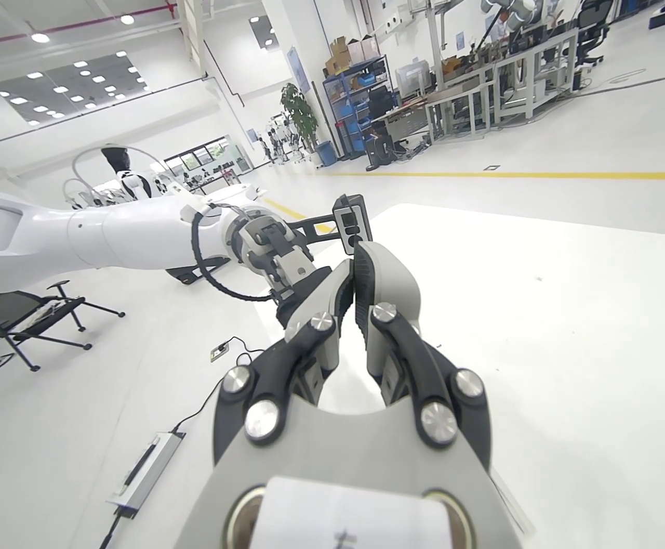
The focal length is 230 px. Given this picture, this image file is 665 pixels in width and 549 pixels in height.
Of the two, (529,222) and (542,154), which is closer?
(529,222)

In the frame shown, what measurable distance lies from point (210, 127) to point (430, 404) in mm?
7538

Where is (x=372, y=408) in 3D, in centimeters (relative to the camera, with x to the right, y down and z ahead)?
(2.7, 20.5, 31.2)

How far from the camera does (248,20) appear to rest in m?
5.321

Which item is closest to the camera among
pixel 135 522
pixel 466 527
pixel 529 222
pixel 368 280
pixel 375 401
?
pixel 466 527

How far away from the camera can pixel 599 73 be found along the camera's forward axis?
137.14 inches

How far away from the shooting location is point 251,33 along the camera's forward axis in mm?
5424

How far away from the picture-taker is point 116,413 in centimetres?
146.0

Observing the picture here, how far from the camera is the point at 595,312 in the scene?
0.310m

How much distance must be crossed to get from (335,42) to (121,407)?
5.247 meters

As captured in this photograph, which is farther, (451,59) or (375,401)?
(451,59)

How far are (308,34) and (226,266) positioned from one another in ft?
13.285

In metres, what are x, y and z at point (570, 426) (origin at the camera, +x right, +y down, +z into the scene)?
(0.221, 0.171, 0.234)

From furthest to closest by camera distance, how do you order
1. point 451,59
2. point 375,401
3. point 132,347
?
point 451,59, point 132,347, point 375,401

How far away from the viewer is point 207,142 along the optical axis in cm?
579.8

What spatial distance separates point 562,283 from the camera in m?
0.361

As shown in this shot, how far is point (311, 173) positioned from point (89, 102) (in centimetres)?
494.6

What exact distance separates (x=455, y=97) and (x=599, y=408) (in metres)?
4.081

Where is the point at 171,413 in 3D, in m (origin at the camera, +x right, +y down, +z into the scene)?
(-1.016, 0.878, 1.298)

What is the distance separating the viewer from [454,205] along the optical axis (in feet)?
6.907

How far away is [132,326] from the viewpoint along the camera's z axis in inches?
93.79

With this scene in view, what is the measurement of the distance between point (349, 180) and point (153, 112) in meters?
5.188

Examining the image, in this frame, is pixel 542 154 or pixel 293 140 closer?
pixel 542 154
